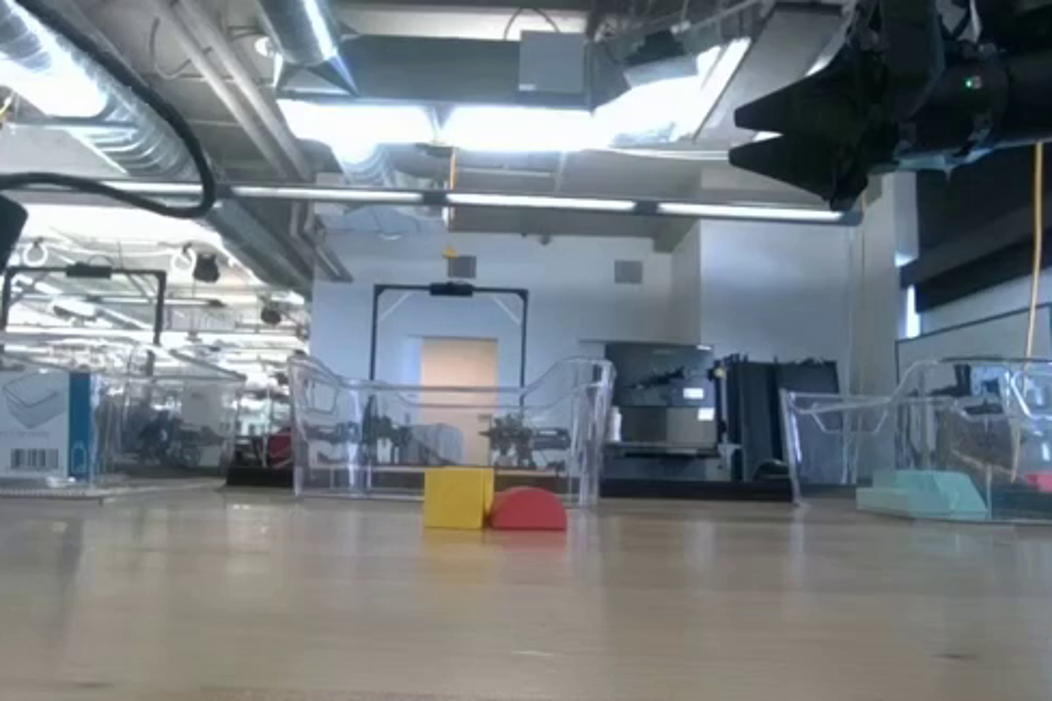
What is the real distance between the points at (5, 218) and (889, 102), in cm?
44.4
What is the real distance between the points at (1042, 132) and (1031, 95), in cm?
2.7
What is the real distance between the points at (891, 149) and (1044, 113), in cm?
8.2
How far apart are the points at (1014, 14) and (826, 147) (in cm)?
12.2
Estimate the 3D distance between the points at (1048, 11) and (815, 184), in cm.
15.4
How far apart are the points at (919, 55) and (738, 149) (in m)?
0.145
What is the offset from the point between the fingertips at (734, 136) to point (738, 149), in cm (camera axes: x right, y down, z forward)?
1.1, 0.1, 2.4
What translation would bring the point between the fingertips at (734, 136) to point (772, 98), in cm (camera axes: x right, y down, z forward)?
1.2, -1.0, -3.9
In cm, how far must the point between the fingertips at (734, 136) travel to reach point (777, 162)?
4.3
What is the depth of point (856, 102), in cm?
40.7
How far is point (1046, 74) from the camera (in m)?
0.412
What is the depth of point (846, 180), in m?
0.540
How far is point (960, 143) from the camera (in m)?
0.438
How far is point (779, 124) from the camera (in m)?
0.436
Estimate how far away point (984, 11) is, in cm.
44.5
